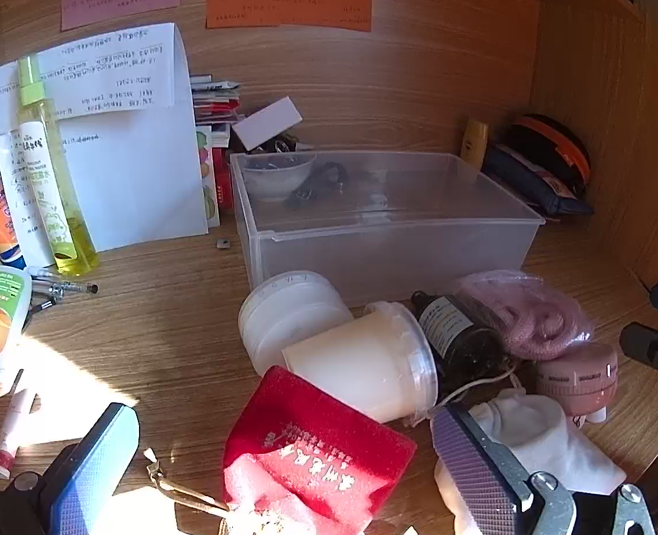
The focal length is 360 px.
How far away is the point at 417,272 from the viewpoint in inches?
10.66

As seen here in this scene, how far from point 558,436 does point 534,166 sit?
431 mm

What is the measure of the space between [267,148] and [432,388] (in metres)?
0.314

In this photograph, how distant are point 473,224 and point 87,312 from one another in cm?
31.7

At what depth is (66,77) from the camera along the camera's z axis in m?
0.200

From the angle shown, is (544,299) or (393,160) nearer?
(544,299)

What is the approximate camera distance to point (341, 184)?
1.250 feet

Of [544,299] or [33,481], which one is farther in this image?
[544,299]

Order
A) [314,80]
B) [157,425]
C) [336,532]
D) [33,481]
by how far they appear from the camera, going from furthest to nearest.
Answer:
[314,80] > [157,425] > [336,532] > [33,481]

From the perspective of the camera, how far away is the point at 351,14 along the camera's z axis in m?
0.379

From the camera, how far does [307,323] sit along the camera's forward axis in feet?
0.599

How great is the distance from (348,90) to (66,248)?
39.1cm

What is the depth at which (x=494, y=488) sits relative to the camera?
0.212ft

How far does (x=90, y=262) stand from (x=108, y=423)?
27.6 centimetres

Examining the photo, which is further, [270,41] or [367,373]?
[270,41]

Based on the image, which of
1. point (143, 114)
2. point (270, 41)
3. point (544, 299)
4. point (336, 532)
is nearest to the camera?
point (336, 532)

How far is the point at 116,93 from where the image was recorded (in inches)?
8.60

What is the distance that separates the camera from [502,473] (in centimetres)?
6.6

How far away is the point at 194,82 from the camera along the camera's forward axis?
1.072 feet

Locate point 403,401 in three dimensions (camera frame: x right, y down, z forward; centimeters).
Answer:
(3.7, 6.3, 15.8)

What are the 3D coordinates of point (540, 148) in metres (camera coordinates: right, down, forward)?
(0.323, -0.186, 0.450)

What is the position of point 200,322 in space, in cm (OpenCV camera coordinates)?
(-9.5, 4.0, 25.0)

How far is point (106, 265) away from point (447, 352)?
0.308 metres
